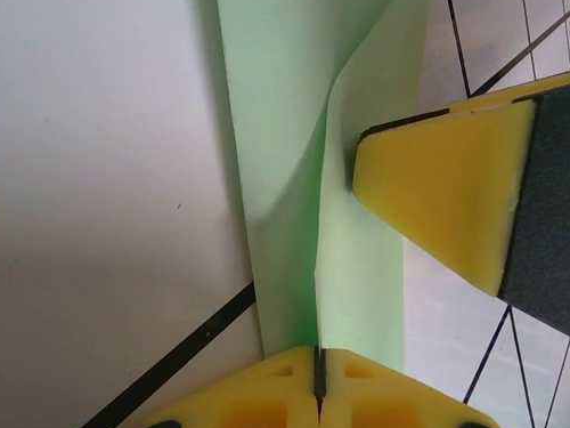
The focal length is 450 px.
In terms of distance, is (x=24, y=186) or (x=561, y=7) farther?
(x=561, y=7)

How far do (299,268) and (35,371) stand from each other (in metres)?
0.051

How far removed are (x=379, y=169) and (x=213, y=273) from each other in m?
0.041

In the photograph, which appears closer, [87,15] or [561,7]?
[87,15]

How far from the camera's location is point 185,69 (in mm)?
81

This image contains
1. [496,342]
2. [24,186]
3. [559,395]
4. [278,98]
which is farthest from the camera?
[559,395]

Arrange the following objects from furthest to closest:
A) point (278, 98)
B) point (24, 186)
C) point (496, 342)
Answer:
point (496, 342) → point (278, 98) → point (24, 186)

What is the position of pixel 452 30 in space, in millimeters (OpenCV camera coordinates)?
(63, -69, 163)

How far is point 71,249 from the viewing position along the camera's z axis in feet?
0.221

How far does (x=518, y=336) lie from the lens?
21.7cm

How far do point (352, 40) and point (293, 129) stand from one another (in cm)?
3.3

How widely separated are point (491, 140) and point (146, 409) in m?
0.074

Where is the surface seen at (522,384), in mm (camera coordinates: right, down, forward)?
(121, 87, 223)

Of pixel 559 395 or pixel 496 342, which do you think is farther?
pixel 559 395

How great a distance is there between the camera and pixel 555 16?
281mm

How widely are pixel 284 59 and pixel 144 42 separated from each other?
3.0 cm

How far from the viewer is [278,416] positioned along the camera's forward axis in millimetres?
71

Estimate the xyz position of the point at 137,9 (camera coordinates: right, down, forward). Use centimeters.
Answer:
(-2.4, -3.3, 7.4)

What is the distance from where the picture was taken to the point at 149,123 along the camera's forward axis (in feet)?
0.250

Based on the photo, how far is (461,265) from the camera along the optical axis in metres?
0.083

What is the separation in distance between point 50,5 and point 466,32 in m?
0.157

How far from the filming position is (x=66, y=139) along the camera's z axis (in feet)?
0.219

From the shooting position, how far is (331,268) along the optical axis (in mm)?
104
